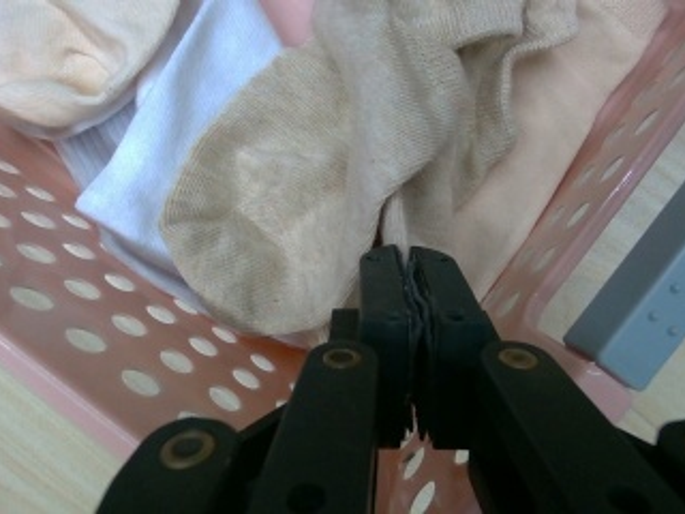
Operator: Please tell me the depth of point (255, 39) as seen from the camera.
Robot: About 14.7cm
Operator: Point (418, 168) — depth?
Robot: About 10.6cm
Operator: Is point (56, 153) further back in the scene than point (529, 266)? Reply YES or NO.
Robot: YES
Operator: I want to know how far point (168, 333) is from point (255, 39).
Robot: About 9.3cm
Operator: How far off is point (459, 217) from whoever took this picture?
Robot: About 15.3cm
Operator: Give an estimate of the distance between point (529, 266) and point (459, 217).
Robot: About 3.2cm
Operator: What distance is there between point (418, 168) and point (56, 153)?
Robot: About 14.0cm
